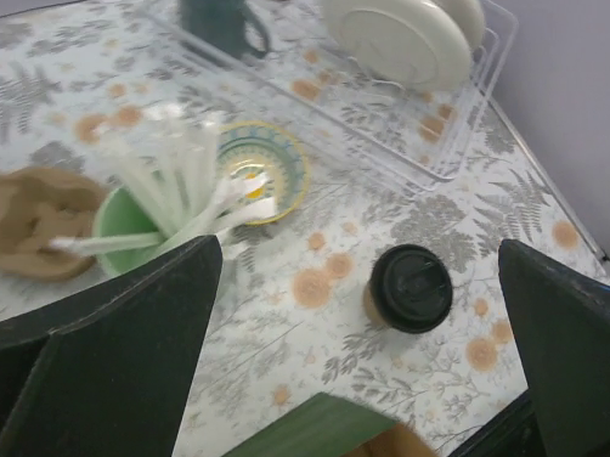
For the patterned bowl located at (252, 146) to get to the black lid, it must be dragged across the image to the right.
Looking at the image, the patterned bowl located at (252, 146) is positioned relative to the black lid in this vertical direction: up.
